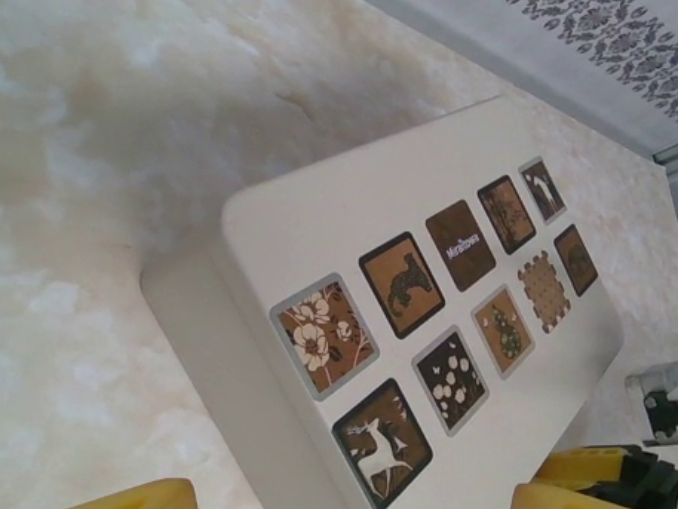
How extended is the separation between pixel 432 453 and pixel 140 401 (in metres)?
0.129

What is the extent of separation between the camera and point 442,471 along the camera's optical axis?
0.237 meters

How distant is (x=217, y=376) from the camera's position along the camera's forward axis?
0.251m

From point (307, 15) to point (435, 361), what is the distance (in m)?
0.265

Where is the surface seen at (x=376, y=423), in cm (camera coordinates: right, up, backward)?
(1.5, -6.6, -22.3)

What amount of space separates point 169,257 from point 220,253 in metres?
0.045

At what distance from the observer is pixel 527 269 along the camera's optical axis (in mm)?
321

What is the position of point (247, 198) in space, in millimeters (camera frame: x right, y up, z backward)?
(-34, 21, -219)

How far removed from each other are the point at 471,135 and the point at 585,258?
0.117 meters

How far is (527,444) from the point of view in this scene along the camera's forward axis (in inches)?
10.91

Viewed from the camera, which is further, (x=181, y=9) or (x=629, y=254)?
(x=629, y=254)

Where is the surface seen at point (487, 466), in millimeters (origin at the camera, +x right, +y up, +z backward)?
(67, -95, -255)

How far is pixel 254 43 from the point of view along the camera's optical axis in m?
0.366

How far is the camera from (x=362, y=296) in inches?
9.42

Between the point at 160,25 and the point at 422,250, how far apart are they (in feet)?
0.623

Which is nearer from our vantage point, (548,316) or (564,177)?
(548,316)

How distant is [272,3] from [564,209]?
0.752 ft

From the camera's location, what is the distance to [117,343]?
0.256m

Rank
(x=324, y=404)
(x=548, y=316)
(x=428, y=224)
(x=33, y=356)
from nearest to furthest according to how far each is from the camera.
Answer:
(x=324, y=404) → (x=33, y=356) → (x=428, y=224) → (x=548, y=316)

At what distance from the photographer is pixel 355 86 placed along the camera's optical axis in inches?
16.33

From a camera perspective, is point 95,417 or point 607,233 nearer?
point 95,417

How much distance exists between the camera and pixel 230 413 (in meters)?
0.256

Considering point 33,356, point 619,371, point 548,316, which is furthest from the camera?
point 619,371
